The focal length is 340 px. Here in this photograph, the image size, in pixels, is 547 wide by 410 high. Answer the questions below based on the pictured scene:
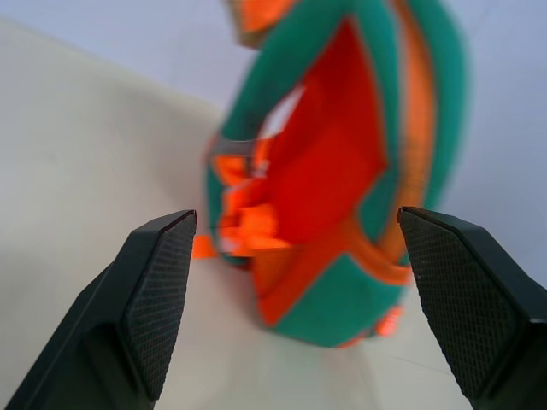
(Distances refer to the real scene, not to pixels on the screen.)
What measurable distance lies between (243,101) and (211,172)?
2.22 inches

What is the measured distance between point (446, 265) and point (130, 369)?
71mm

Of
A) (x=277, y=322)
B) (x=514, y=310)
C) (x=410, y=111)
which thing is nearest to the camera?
(x=514, y=310)

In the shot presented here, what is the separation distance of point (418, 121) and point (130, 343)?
0.140m

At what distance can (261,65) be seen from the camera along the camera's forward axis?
0.199 metres

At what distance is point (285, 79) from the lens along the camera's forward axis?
7.93 inches

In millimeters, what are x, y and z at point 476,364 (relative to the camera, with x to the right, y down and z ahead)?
(42, 33, 68)

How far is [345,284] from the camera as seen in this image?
0.584ft

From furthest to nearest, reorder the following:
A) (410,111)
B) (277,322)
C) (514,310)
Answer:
(277,322), (410,111), (514,310)

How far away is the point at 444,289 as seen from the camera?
79mm

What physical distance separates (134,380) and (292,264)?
0.464ft

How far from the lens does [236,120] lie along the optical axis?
224mm

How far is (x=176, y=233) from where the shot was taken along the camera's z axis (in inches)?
3.34

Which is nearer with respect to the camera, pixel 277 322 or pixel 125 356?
pixel 125 356

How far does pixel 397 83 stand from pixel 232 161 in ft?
0.404

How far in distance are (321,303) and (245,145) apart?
0.116m

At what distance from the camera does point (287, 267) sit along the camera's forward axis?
205 millimetres

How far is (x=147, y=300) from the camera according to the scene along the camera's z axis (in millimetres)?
65

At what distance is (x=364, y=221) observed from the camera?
0.163m

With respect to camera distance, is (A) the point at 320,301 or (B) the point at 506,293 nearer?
(B) the point at 506,293

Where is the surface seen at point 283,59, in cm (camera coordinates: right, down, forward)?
(0.8, -8.4, 19.5)

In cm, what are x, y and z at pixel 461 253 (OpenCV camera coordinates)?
(4.1, 1.1, 7.2)
